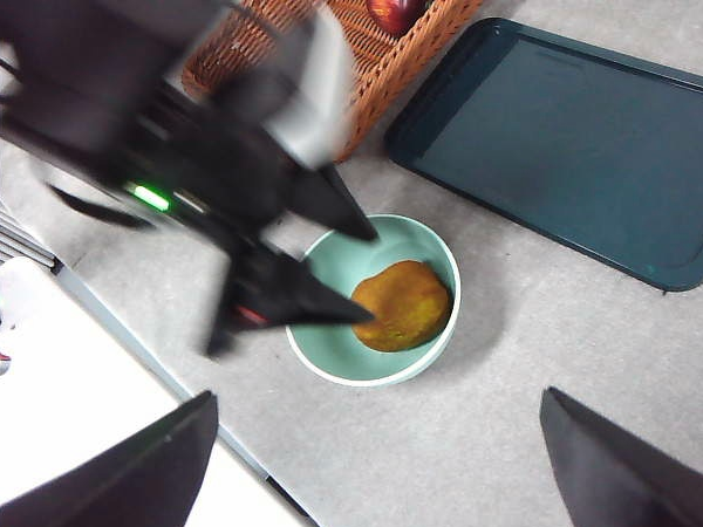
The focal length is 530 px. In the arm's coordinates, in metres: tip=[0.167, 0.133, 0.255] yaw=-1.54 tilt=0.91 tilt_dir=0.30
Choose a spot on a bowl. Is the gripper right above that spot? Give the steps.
Bowl: pixel (342, 260)
Spot straight below the gripper: (504, 506)
Error right in the image ≈ -0.097 m
Error up in the image ≈ 0.167 m
Image right, in the arm's axes = (cos(yaw), sin(yaw)) = (cos(-1.54), sin(-1.54)) = (0.031, -1.000)
Image up, in the arm's axes = (-sin(yaw), cos(yaw)) = (1.000, 0.031)
Move = error right × image right + error up × image up = -0.097 × (0.031, -1.000) + 0.167 × (1.000, 0.031) = (0.164, 0.102) m
Target = tip + move = (0.167, 0.133) + (0.164, 0.102) = (0.331, 0.235) m
Length of the move = √(0.164² + 0.102²) = 0.193 m
Lined up (within 0.02 m)? 0.193 ≥ 0.02, so no
